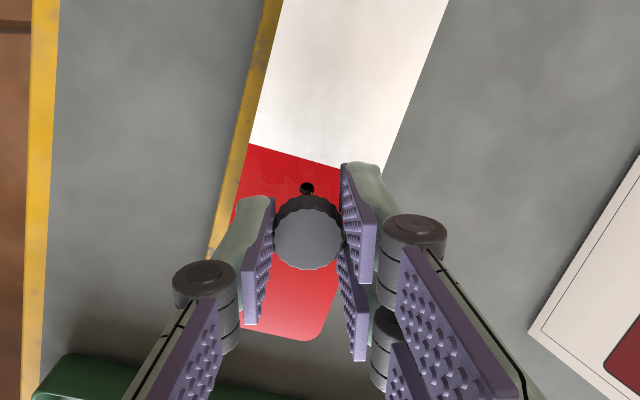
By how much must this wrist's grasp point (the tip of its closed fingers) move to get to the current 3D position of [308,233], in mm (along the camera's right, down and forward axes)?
(0, -3, 2)

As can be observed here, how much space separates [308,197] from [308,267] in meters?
0.024

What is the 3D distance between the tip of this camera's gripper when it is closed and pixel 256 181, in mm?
52

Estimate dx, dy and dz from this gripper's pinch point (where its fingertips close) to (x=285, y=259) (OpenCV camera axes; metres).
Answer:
(-0.008, 0.006, 0.005)

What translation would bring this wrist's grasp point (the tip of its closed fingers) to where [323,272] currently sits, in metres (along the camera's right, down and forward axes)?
(0.006, 0.021, 0.060)

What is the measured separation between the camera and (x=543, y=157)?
26.3cm

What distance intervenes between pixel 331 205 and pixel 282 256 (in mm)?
24

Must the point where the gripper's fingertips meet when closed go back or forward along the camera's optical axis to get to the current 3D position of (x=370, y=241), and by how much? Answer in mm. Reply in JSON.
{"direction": "back", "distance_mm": 34}

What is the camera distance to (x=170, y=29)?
8.93 inches

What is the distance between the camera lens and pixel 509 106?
0.817ft

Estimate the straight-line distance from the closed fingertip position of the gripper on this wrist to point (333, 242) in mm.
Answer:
9

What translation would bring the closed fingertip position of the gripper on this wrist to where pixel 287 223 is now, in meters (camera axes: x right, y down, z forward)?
(-0.006, -0.006, 0.000)

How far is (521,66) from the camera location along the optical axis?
0.787ft

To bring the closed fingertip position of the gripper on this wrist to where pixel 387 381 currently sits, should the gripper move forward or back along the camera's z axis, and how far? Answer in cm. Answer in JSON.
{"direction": "back", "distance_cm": 3.2}

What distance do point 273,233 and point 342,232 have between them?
2.3 cm

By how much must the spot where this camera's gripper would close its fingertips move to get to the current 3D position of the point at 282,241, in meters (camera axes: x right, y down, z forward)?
(-0.008, 0.000, 0.003)

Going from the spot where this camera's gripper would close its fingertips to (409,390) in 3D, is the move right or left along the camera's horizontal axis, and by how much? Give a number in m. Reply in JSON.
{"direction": "right", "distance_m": 0.023}

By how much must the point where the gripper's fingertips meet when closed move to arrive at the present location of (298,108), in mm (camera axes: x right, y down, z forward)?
(-4, -51, 30)

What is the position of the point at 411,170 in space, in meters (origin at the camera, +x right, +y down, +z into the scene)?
(0.061, -0.020, 0.264)

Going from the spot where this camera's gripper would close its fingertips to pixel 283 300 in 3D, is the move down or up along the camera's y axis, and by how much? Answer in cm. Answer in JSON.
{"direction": "down", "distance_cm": 3.6}
